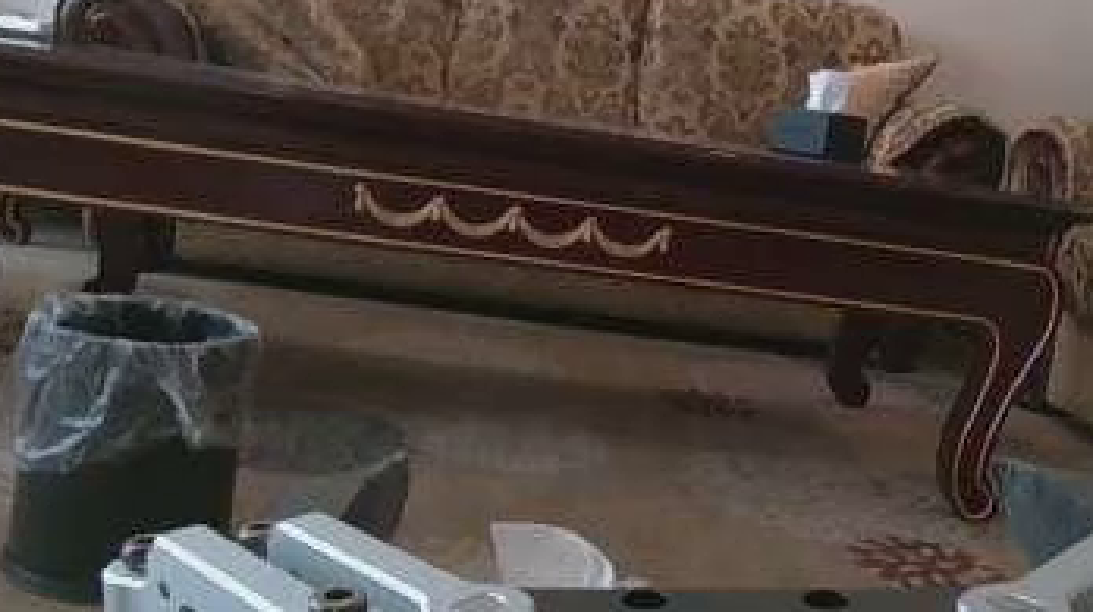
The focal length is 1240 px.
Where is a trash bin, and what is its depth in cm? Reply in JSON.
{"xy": [133, 387], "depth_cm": 116.4}
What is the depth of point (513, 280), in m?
2.82
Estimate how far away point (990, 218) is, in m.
1.83
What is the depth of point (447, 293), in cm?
292.7
